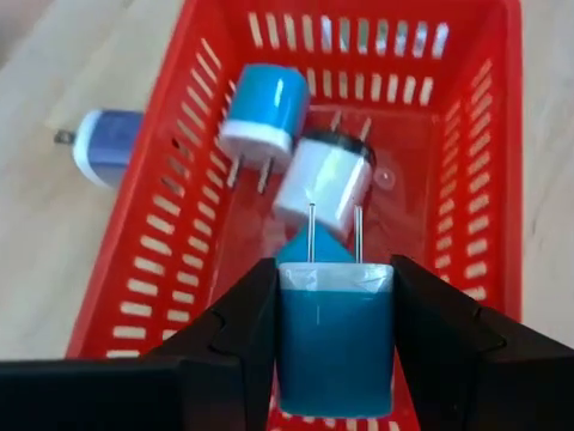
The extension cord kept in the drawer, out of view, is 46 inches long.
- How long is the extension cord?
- 46 inches
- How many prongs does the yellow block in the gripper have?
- The block in the gripper is teal blue, not yellow, and it has two prongs.
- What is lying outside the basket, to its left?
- a dark blue and white plug-like block
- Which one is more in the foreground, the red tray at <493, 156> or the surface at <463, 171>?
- The red tray at <493, 156>
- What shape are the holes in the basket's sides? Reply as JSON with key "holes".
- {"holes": "elongated slots"}
